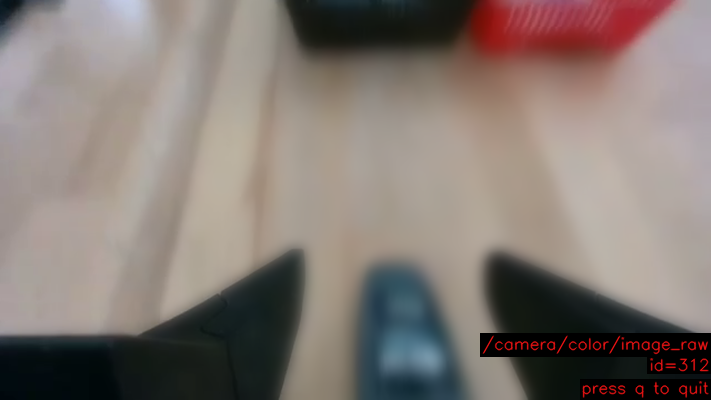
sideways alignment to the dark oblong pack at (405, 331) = Right by 0.01 meters
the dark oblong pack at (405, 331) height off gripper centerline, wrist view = Down by 0.05 meters
